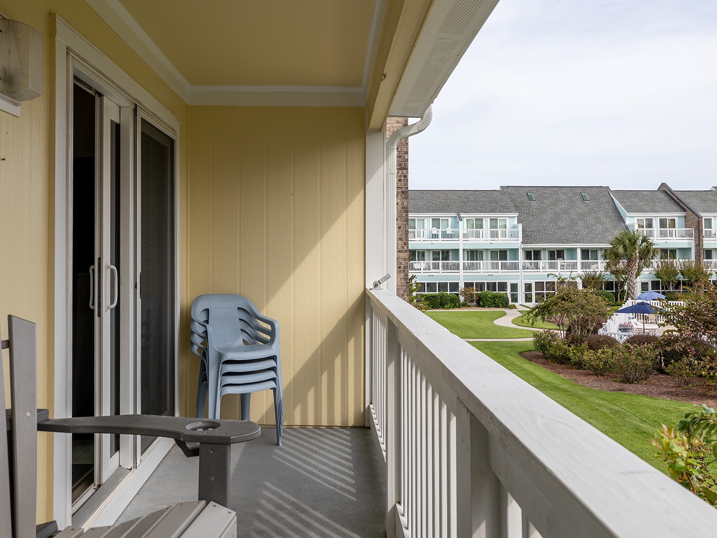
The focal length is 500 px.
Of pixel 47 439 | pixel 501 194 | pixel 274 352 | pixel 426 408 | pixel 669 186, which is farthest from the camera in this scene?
pixel 501 194

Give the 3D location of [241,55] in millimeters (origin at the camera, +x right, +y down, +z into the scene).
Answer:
(-714, -1301, 3091)

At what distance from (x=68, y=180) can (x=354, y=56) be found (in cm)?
179

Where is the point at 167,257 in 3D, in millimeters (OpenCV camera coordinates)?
(-1254, -77, 3332)

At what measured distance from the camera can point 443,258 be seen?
19.1m

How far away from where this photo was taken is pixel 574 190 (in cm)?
1477

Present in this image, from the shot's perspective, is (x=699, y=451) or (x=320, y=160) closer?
(x=699, y=451)

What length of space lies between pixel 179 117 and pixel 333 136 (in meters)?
1.08

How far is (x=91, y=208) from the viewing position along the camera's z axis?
246cm

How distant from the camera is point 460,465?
3.05 feet

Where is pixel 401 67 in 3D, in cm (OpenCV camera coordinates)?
(20, -92, 230)

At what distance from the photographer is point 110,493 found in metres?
2.38

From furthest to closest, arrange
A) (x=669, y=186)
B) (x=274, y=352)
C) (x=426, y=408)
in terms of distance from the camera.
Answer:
(x=669, y=186) → (x=274, y=352) → (x=426, y=408)

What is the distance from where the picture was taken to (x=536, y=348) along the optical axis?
8.67m

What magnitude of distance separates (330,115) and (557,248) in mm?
14179

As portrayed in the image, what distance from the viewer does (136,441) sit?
2.70 m

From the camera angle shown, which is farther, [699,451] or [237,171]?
[237,171]

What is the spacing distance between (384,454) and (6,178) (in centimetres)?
208

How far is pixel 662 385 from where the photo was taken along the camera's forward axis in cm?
450

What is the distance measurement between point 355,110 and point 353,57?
0.64m

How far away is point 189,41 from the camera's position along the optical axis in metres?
2.89

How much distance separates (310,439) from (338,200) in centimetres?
170
